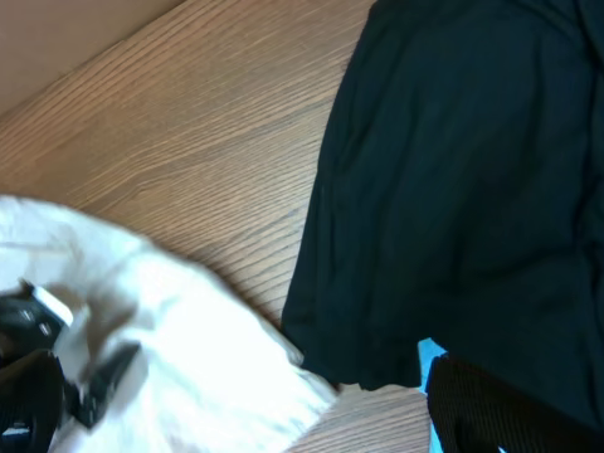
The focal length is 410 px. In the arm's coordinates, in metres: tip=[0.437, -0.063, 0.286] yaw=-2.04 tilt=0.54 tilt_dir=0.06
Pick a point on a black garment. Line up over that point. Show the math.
Black garment: at (476, 246)
Where the gripper would land: (337, 276)
Offset right in the picture ~ 0.107 m
Offset up in the picture ~ 0.027 m
Picture right, in the arm's axes = (cos(yaw), sin(yaw)) = (cos(-2.04), sin(-2.04)) = (-0.452, -0.892)
Picture up, in the arm's axes = (-sin(yaw), cos(yaw)) = (0.892, -0.452)
Move = offset right * picture right + offset up * picture up = 0.107 * (-0.452, -0.892) + 0.027 * (0.892, -0.452) = (-0.024, -0.108) m
Target = tip + move = (0.437, -0.063) + (-0.024, -0.108) = (0.413, -0.171) m
Distance to move = sqrt((-0.024)**2 + (-0.108)**2) = 0.111 m
Already lined up (within 0.02 m)? 0.111 >= 0.02, so no
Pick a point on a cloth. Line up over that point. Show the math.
Cloth: at (215, 395)
Where the gripper would land: (337, 276)
Offset right in the picture ~ -0.116 m
Offset up in the picture ~ -0.121 m
Picture right, in the arm's axes = (cos(yaw), sin(yaw)) = (cos(-2.04), sin(-2.04)) = (-0.452, -0.892)
Picture up, in the arm's axes = (-sin(yaw), cos(yaw)) = (0.892, -0.452)
Move = offset right * picture right + offset up * picture up = -0.116 * (-0.452, -0.892) + (-0.121) * (0.892, -0.452) = (-0.055, 0.158) m
Target = tip + move = (0.437, -0.063) + (-0.055, 0.158) = (0.382, 0.095) m
Distance to move = sqrt((-0.055)**2 + 0.158**2) = 0.167 m
Already lined up (within 0.02 m)? 0.167 >= 0.02, so no
